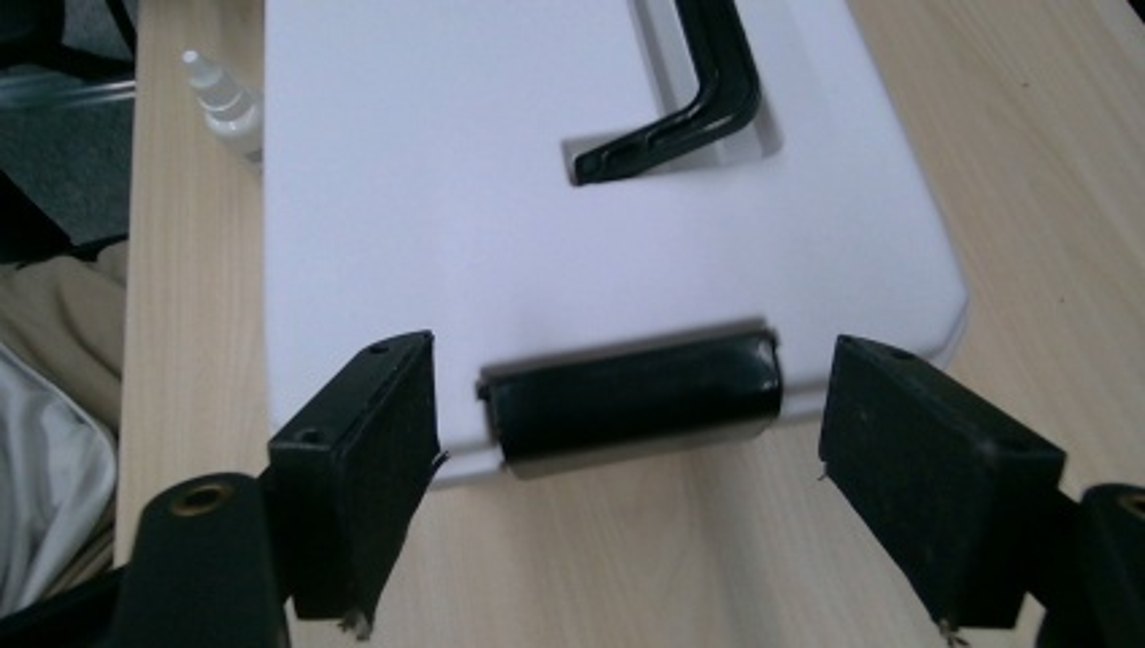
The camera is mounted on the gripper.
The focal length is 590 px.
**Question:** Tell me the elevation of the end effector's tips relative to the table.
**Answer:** About 172 mm.

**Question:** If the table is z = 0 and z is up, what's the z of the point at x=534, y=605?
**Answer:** About 0 mm.

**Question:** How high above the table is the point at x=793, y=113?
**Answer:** About 145 mm.

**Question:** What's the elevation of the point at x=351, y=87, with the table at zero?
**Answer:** About 145 mm.

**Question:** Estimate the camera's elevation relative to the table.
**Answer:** About 281 mm.

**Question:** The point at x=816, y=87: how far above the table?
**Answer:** About 145 mm.

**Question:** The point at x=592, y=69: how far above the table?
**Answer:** About 144 mm.

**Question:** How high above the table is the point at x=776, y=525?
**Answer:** About 0 mm.

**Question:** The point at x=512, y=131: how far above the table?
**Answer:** About 145 mm.

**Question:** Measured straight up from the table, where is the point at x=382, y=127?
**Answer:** About 146 mm.

